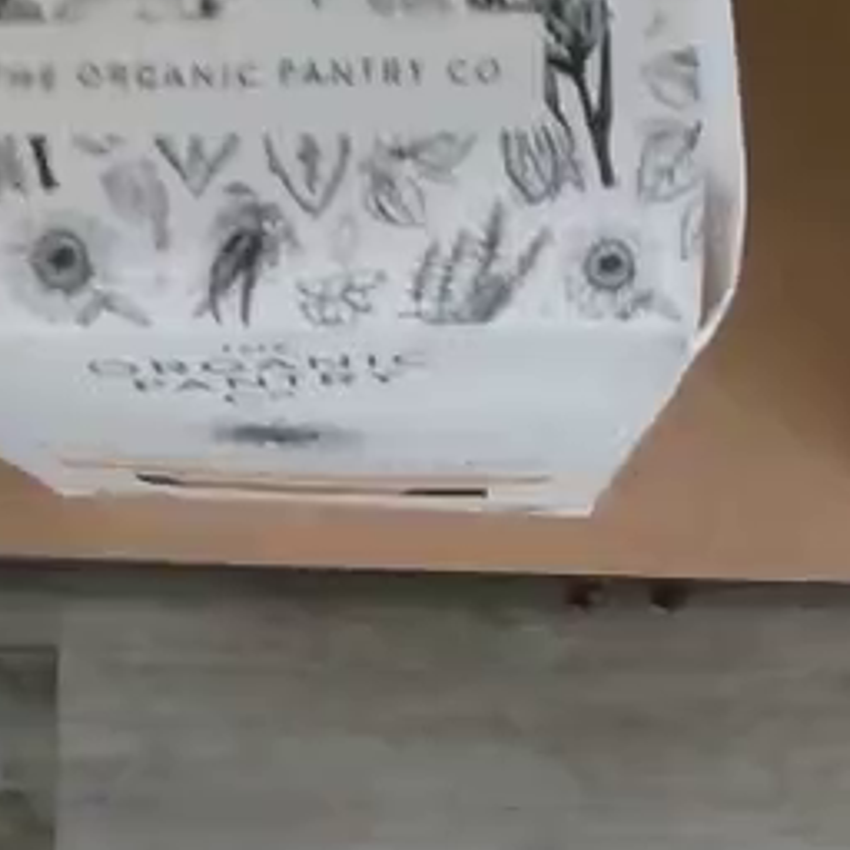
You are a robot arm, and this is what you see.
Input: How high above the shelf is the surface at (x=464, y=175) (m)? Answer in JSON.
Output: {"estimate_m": 0.189}
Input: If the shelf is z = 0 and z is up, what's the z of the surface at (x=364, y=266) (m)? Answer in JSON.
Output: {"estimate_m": 0.186}
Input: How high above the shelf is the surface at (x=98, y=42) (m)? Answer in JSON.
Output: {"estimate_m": 0.188}
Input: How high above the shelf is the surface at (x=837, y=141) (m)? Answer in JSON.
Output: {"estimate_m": 0.000}
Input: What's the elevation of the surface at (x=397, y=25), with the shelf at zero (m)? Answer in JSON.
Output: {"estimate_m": 0.191}
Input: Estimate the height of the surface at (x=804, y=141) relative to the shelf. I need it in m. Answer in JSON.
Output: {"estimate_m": 0.000}
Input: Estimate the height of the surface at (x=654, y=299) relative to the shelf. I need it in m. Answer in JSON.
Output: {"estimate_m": 0.185}
